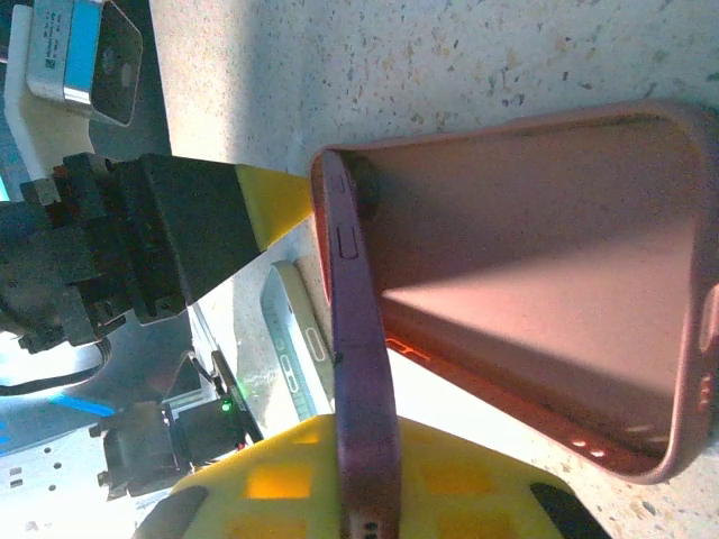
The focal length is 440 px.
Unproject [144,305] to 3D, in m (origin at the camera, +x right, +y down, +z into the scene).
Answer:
(-0.085, 0.013, 0.172)

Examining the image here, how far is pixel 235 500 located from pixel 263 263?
0.265 m

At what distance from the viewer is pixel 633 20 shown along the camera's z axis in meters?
0.080

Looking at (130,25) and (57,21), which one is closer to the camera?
(57,21)

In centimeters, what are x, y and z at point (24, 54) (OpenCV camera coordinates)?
(-12.4, -8.1, 16.1)

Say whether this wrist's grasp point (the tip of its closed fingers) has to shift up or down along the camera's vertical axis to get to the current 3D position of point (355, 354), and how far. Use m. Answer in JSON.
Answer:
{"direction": "up", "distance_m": 0.022}

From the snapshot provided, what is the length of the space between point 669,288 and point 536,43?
2.35 inches

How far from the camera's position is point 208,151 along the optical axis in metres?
0.393

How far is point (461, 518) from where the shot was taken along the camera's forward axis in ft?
0.192

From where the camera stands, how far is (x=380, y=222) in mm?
158

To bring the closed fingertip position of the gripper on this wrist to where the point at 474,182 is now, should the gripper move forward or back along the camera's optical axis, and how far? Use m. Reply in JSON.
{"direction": "forward", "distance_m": 0.023}

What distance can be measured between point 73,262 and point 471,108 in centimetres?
13.8

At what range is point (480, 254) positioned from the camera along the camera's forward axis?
12.0cm

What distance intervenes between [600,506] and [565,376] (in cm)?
3.6

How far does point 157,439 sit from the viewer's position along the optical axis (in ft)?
1.461

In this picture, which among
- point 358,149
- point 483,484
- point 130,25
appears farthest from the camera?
point 130,25

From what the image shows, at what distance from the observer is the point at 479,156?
0.113 meters

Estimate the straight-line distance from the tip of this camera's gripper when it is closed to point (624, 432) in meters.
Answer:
0.056

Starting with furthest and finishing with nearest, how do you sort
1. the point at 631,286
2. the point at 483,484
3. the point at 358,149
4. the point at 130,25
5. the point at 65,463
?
the point at 65,463
the point at 130,25
the point at 358,149
the point at 631,286
the point at 483,484

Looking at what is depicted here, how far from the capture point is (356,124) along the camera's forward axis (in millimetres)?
170

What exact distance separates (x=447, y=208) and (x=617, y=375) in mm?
61

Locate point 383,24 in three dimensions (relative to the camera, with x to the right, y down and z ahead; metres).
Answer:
(0.007, -0.082, 0.143)

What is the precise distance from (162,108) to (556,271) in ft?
2.143

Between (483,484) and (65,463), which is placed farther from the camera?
(65,463)

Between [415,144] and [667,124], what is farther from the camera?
[415,144]

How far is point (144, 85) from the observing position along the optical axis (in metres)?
0.590

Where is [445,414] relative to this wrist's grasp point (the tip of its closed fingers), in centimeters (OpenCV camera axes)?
(2.9, 1.7, 6.7)
